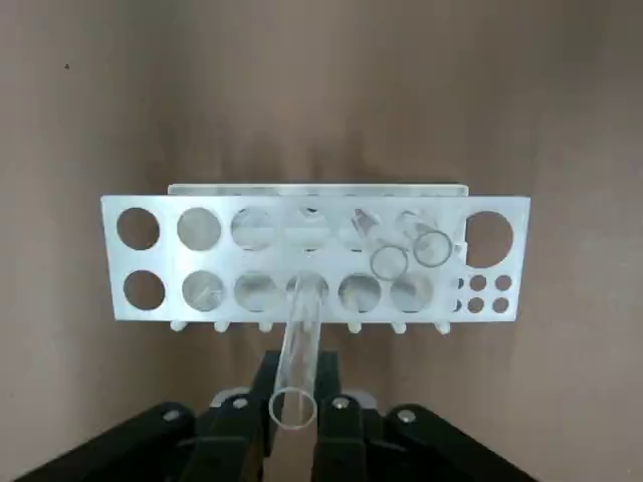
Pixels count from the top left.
Input: Looking at this photo, is the spot at pixel (601,43) farther from the camera than the rack at pixel (152,257)?
Output: yep
Input: How far from the rack at pixel (152,257) is the spot at pixel (440,405)? Use inches.
Output: 10.4 inches
Input: I'd like to know the distance between the spot at pixel (327,48) and the spot at pixel (424,261). Use inches.
Output: 7.6 inches
Input: Could you estimate how far the spot at pixel (440,405) is from the camera? Use inches.
Output: 13.2 inches
Input: Quick one: depth of the spot at pixel (327,48)? Use inches.
Output: 10.7 inches
